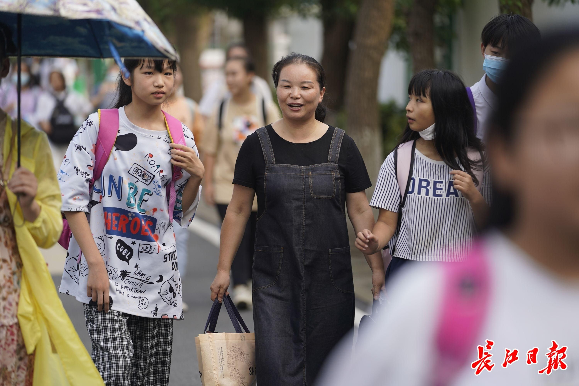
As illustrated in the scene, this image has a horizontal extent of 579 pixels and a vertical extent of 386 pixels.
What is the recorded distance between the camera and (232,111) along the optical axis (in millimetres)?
13375

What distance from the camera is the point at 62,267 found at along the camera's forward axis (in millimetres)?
16891

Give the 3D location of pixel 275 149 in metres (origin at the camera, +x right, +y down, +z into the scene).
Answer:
(-0.07, -0.21, 7.02)

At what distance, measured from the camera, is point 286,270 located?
698cm

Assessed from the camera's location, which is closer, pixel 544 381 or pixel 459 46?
pixel 544 381

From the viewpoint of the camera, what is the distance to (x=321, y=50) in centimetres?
5384

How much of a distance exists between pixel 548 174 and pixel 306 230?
4793mm

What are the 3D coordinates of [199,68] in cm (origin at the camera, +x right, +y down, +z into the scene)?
(-304, -419, 4969)

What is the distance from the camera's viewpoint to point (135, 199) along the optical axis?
688cm

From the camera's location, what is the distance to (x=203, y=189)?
20.1m

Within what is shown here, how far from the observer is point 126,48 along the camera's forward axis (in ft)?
18.8

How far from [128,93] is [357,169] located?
1229mm

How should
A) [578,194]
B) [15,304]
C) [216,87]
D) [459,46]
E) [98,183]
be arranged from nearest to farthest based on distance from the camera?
[578,194], [15,304], [98,183], [216,87], [459,46]

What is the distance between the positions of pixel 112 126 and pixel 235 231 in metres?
0.85

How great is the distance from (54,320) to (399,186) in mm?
2282

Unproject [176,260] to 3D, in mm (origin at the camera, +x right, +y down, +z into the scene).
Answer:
(-553, 333, 7250)

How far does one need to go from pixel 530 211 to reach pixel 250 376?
4875mm

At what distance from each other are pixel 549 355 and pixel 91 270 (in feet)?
14.7

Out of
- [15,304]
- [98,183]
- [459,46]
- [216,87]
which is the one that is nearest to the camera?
[15,304]

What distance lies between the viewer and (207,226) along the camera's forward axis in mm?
22828

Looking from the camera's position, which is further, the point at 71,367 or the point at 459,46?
the point at 459,46

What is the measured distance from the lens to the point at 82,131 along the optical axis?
688 centimetres

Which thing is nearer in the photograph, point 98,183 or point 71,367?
point 71,367
